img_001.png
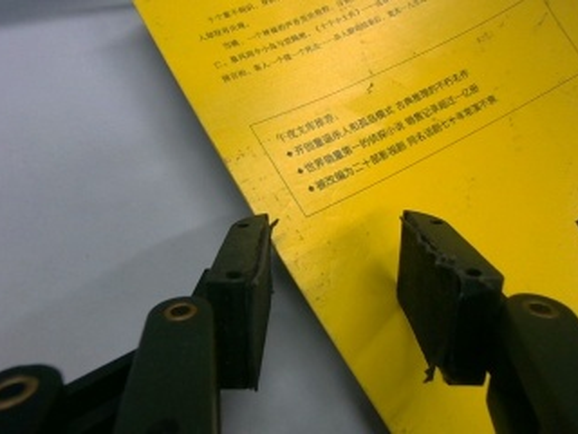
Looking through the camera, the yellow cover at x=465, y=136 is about thirteen centimetres away.
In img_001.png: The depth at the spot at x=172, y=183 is thirteen centimetres.
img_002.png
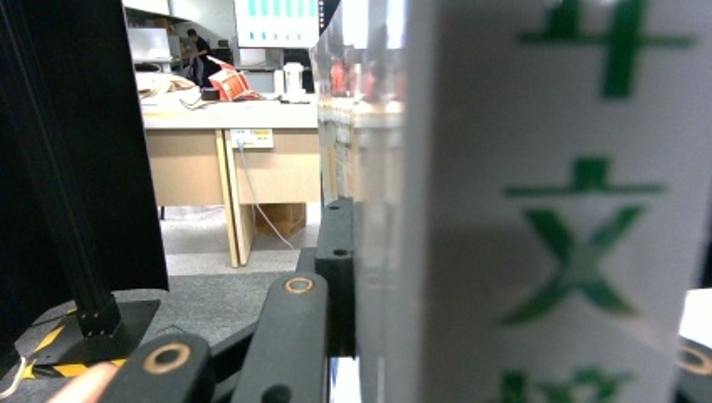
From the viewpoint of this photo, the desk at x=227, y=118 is one hundred forty-eight centimetres away.
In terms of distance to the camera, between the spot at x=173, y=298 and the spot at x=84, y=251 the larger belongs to the spot at x=173, y=298.
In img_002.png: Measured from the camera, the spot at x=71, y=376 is one hundred fifteen centimetres away.
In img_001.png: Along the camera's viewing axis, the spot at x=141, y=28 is sixteen centimetres out.
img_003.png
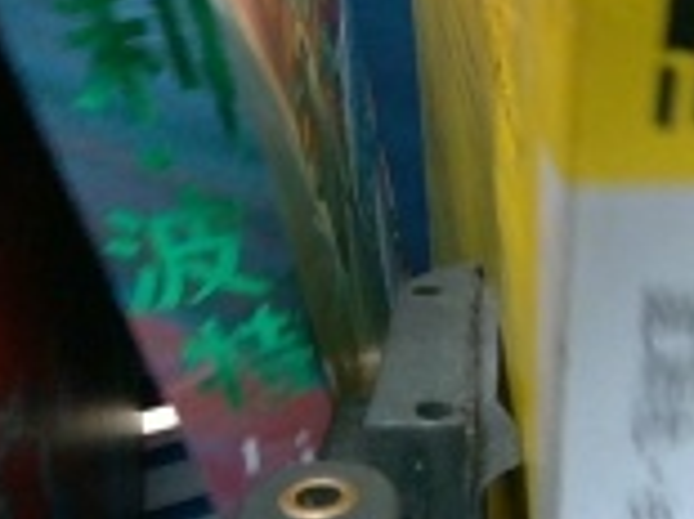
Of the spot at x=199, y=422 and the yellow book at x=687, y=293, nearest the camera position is the yellow book at x=687, y=293.
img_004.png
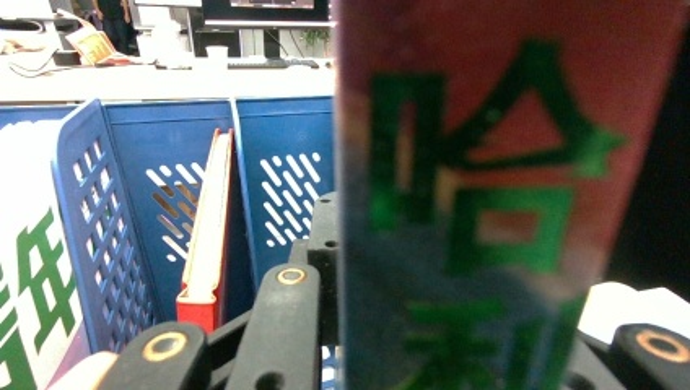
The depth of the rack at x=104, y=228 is twenty-one centimetres.
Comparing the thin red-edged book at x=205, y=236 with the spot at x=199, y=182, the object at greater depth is the spot at x=199, y=182.
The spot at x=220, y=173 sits nineteen centimetres from the camera.
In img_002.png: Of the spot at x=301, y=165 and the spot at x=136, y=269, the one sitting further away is the spot at x=301, y=165.
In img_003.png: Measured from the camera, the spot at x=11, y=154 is sixteen centimetres away.
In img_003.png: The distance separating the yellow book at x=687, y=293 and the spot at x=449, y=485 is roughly three centimetres.
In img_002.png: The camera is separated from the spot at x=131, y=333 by one hundred thirty-two centimetres.
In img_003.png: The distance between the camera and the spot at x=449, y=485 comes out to eight centimetres.
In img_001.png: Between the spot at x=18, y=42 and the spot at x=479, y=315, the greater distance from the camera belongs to the spot at x=18, y=42.
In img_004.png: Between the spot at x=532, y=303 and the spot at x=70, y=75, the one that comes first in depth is the spot at x=532, y=303.
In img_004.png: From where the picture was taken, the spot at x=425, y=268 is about five centimetres away.
